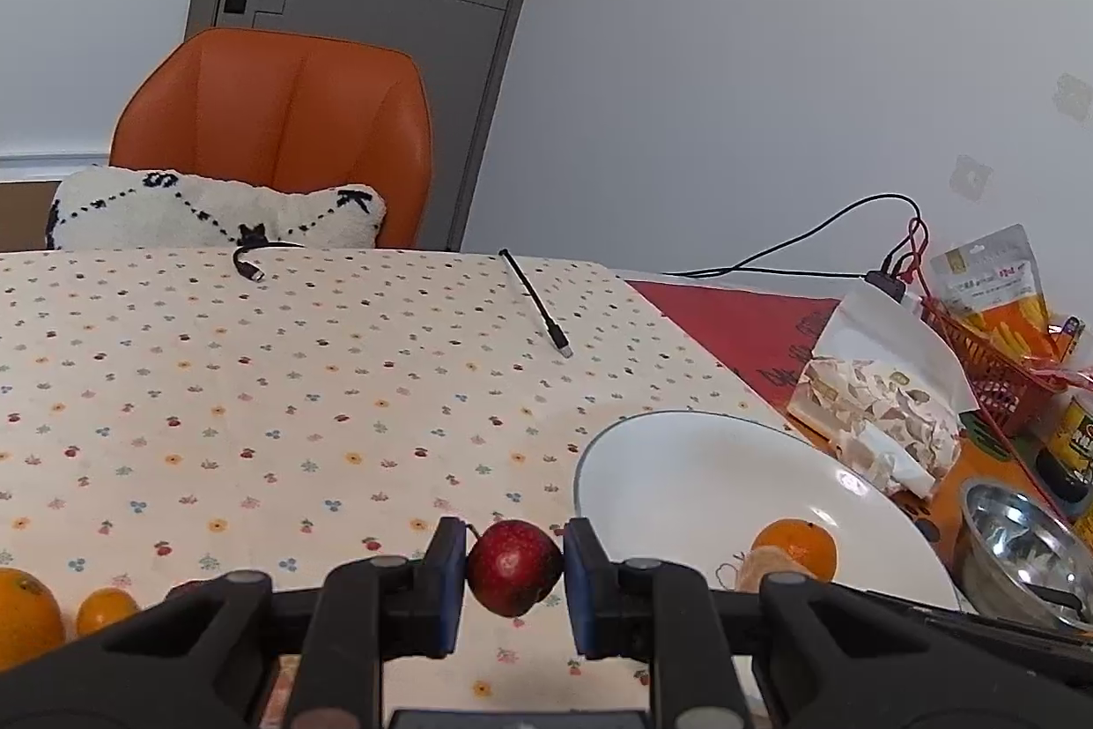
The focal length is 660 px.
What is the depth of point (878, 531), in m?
0.316
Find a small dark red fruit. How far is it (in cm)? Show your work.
Pixel: (513, 566)
Endpoints: (484, 531), (540, 601)
Span in pixels = √((540 − 484)² + (601 − 531)²) = 90 px
Physical span ≈ 1.9 cm
Distance from the camera = focal length × physical span ÷ span in pixels = 660 × 1.9 ÷ 90 = 13.9 cm
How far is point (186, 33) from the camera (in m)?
1.268
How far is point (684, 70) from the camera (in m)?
1.159
